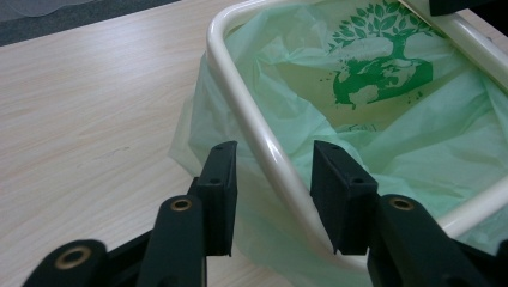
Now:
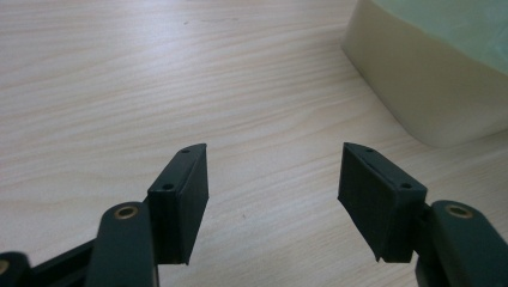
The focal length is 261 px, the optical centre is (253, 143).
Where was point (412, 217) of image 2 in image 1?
on the gripper
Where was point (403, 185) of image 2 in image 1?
on the gripper
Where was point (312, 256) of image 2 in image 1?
out of view
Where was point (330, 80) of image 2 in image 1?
hidden
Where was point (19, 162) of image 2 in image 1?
out of view
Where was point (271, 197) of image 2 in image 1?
out of view
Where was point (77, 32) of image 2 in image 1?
out of view
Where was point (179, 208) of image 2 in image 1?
on the gripper
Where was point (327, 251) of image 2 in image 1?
out of view
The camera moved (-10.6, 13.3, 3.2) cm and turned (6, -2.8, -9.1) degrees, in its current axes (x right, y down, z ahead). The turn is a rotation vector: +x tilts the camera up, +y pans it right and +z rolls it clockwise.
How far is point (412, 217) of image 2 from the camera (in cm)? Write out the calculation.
In image 1: it moves with the camera, so can't triangulate
Depth by eye ≈ 7.1 cm
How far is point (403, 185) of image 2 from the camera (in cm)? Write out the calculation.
In image 1: it moves with the camera, so can't triangulate
Depth by eye ≈ 7.2 cm
